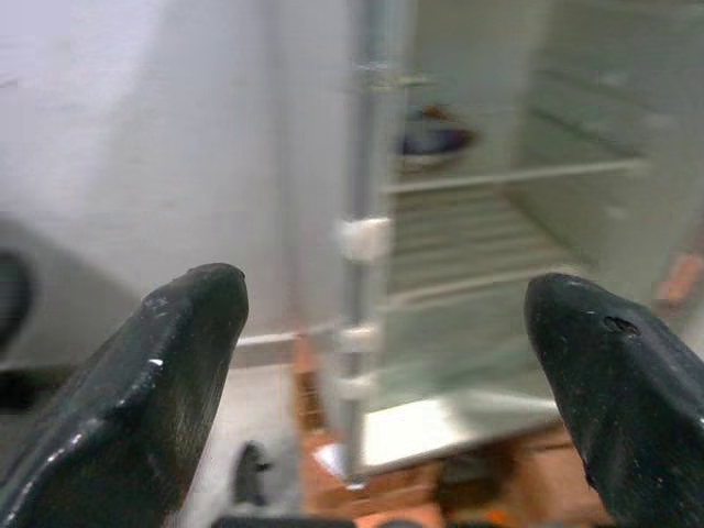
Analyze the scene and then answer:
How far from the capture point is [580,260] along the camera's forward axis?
0.657 metres

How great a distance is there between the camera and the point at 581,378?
78mm

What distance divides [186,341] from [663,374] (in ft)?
0.229

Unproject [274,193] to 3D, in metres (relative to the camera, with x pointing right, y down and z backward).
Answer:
(-0.154, -0.129, -0.834)

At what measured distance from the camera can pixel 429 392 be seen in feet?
2.389

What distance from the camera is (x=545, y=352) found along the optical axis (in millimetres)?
91

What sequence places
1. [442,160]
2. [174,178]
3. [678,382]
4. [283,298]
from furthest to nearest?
1. [283,298]
2. [174,178]
3. [442,160]
4. [678,382]

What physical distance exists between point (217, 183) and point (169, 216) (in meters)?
0.112

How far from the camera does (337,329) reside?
48.3 centimetres

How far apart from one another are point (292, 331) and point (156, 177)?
1.453ft

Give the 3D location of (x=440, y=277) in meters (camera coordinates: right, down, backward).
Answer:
(0.112, 0.021, -0.598)

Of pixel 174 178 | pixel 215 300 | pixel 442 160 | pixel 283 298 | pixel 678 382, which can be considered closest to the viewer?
pixel 678 382

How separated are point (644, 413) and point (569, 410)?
20 mm

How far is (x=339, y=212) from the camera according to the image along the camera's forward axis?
38.7 cm

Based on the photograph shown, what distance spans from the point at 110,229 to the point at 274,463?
55.0cm

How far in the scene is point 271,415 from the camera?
96.0cm

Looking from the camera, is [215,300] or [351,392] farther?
[351,392]

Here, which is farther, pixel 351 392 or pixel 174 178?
pixel 174 178

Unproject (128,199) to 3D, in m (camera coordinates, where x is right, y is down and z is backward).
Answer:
(-0.413, -0.113, -0.799)

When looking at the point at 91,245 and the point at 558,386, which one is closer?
the point at 558,386

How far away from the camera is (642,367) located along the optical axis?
0.064 meters

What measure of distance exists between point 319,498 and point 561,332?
0.703 m

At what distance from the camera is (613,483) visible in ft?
0.229
